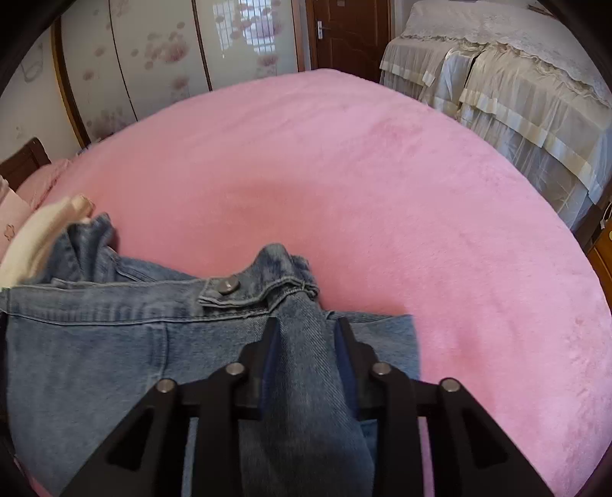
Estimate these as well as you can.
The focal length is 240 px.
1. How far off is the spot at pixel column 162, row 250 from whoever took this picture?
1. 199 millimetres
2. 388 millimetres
1.
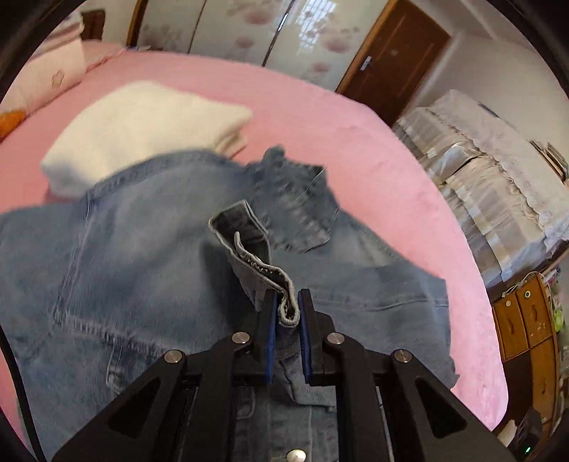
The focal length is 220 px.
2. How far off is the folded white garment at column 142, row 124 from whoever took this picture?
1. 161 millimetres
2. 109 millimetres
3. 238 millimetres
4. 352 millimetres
3.
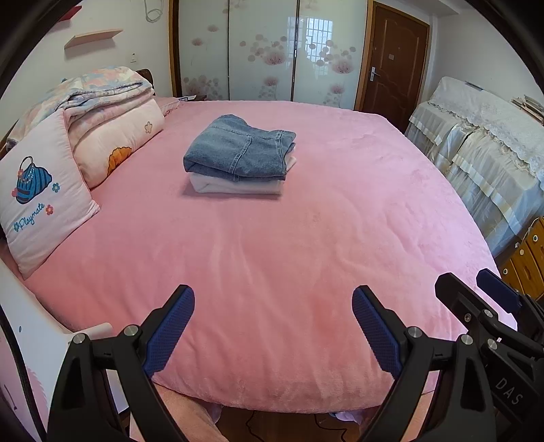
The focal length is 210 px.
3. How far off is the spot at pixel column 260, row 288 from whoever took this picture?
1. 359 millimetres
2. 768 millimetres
1.
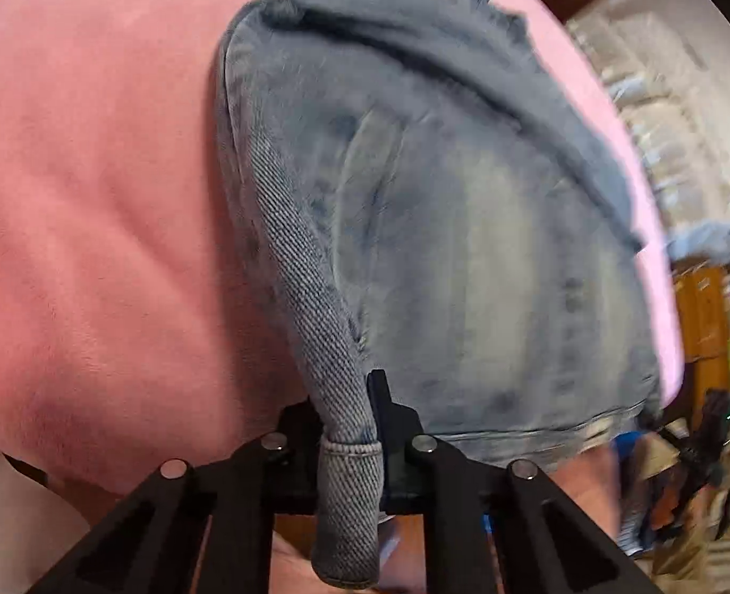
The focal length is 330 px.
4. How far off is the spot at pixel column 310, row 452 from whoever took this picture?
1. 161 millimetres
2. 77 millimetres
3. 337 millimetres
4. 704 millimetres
2.
